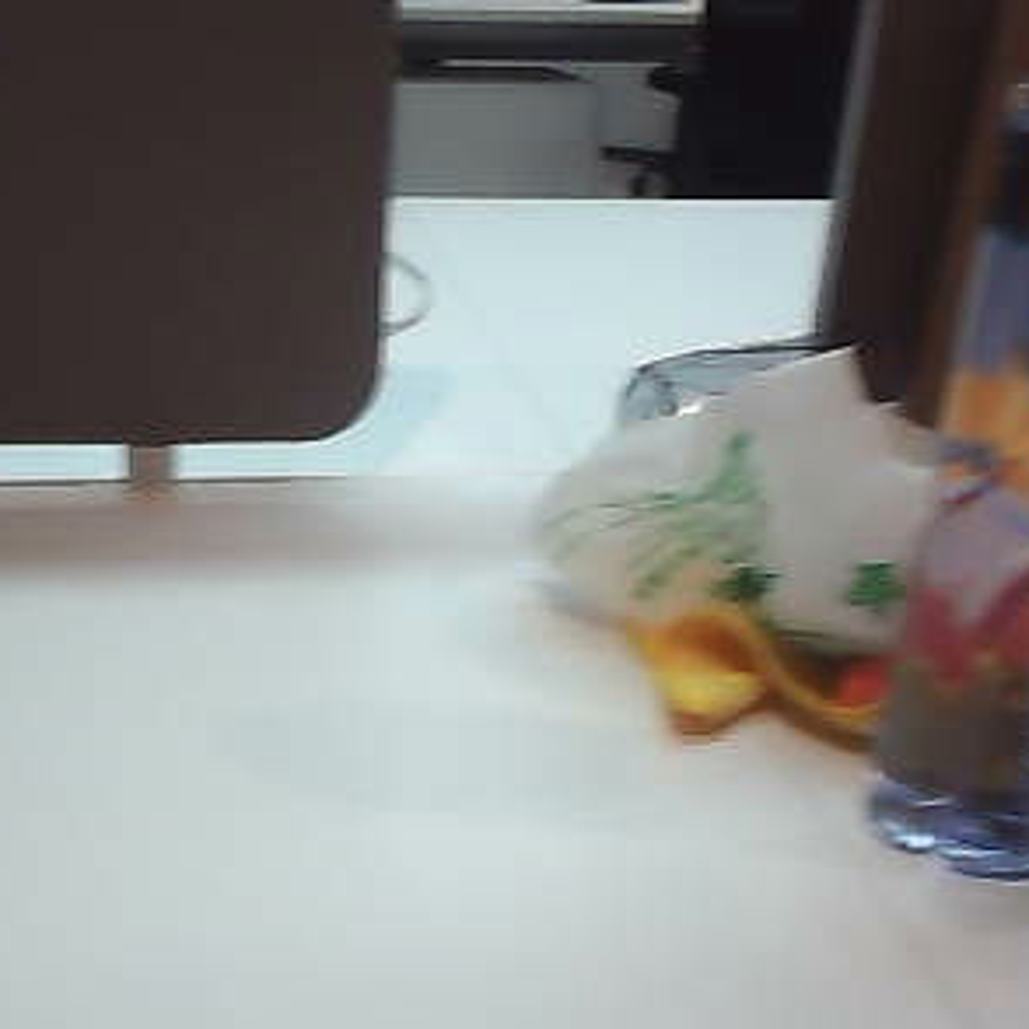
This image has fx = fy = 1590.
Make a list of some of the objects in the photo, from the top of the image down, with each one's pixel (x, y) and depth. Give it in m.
1. white plastic bag: [792, 498]; 0.507 m
2. red cloth: [859, 684]; 0.512 m

